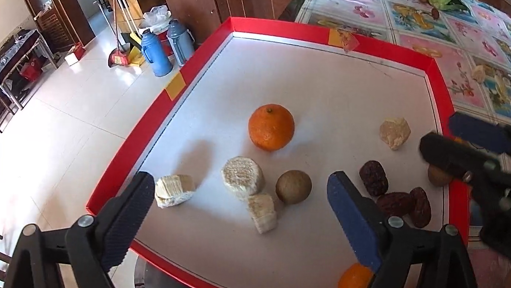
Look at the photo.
(1) width of the round brown fruit @ (294, 184)?
Solution: 2.4 cm
(2) Say the depth of the round brown fruit @ (294, 184).
Solution: 13.2 cm
(3) In this picture, how far from the camera is the red-rimmed white tray?
Solution: 11.2 cm
